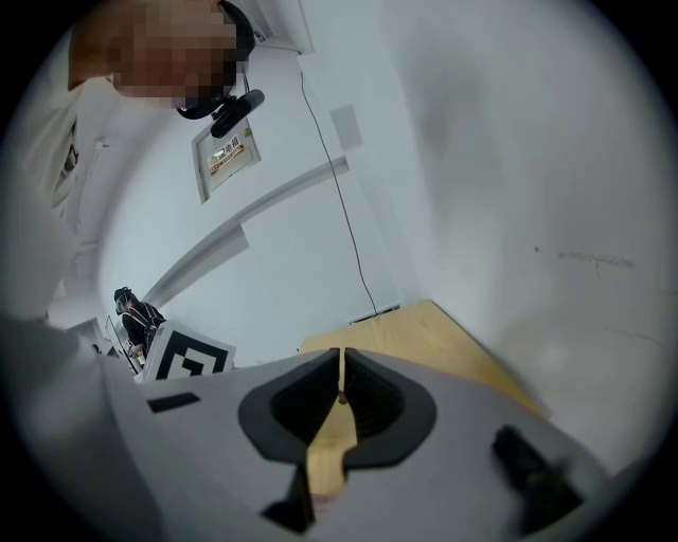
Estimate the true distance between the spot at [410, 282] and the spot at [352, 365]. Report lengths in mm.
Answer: 734
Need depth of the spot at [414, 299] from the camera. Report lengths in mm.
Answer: 757
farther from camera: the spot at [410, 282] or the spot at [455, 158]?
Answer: spot at [410, 282]
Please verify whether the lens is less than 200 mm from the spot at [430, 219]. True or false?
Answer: false
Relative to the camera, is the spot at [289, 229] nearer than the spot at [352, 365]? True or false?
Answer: false
